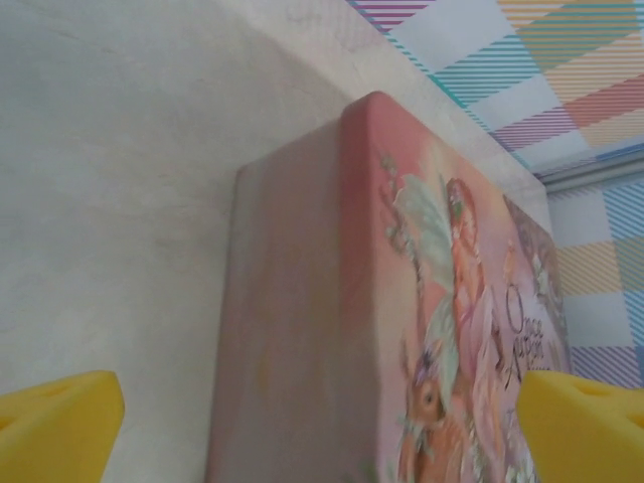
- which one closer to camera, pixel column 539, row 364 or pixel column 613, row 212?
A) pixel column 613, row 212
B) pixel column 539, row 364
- B)
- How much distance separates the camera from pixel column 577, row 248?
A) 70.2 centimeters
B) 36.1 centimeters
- A)
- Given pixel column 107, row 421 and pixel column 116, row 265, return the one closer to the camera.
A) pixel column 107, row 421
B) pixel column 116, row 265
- A)
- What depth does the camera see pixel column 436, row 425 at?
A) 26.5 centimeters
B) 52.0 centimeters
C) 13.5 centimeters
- C)
